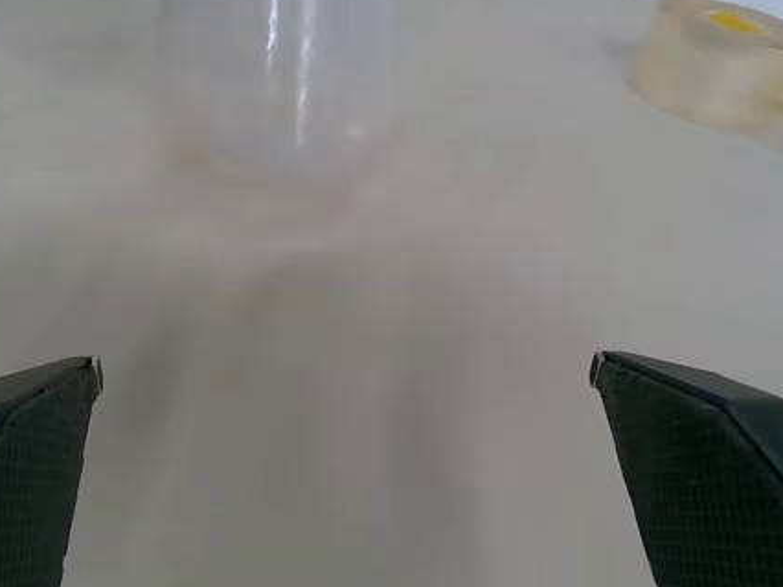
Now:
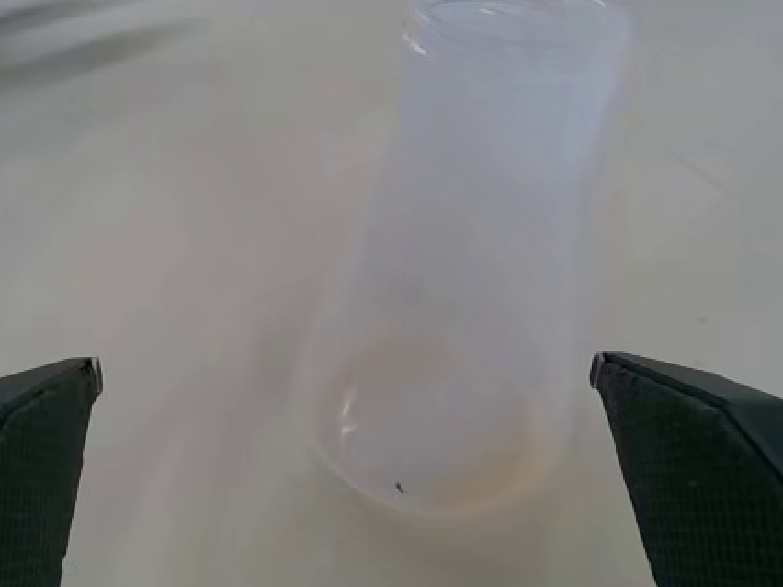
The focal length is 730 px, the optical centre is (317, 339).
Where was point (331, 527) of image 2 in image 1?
hidden
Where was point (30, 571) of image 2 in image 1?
on the gripper
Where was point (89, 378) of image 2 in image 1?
on the gripper
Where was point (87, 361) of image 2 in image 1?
on the gripper
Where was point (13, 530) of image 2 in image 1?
on the gripper
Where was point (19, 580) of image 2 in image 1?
on the gripper
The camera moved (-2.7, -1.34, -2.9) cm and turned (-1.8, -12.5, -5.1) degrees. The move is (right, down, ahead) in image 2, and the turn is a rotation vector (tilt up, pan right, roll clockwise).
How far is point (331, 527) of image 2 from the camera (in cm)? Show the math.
Match in image 1: hidden, so can't triangulate
Depth ≈ 19.9 cm
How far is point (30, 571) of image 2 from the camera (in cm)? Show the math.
Match in image 1: it moves with the camera, so can't triangulate
Depth ≈ 7.5 cm
